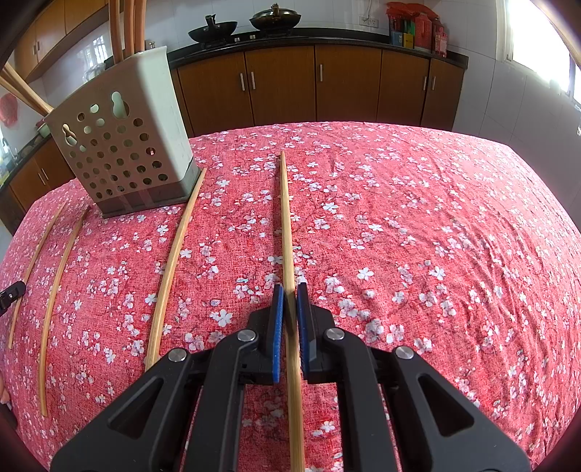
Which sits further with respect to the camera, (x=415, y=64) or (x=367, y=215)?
(x=415, y=64)

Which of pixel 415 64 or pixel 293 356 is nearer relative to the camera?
pixel 293 356

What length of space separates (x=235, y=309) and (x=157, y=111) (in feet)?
0.50

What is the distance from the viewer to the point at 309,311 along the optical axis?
0.09 m

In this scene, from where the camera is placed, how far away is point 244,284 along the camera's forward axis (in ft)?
0.45

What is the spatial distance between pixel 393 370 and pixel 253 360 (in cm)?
4.6

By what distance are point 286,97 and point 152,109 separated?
120.9 cm

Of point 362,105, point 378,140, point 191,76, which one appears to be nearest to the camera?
point 378,140

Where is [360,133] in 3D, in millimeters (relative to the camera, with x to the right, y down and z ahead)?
(95, -140, 273)

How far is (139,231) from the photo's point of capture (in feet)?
0.57

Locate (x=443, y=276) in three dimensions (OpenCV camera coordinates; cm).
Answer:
(10.8, 2.8, 12.9)

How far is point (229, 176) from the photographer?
8.48 inches

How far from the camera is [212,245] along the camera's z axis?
15.9 cm

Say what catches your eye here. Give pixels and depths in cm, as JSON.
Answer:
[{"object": "grey-white perforated plastic utensil holder", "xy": [123, 145], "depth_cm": 13.8}, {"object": "loose chopstick", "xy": [174, 261], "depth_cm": 14.6}]

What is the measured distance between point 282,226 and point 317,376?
114mm

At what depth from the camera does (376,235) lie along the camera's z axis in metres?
0.16

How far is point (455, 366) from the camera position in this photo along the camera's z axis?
8.8cm

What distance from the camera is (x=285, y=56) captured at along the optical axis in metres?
0.92
